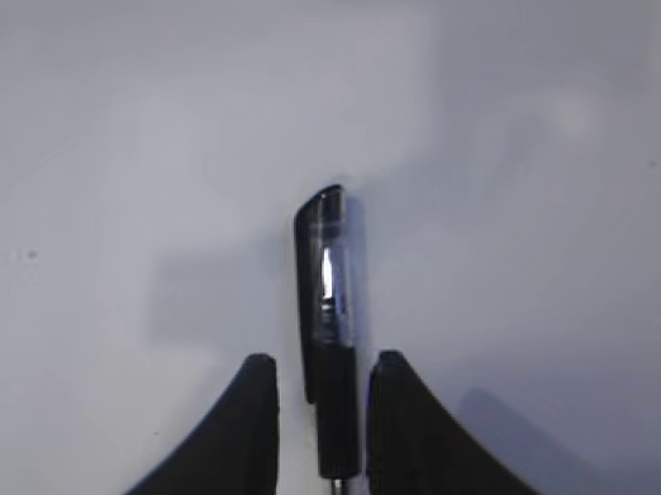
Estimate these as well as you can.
(1) My fingers need to get to the black pen at (319,223). Left or right, up or down, forward or back, by how much each (cm)?
Solution: 0.1 cm to the right, then 1.5 cm up, then 3.8 cm forward
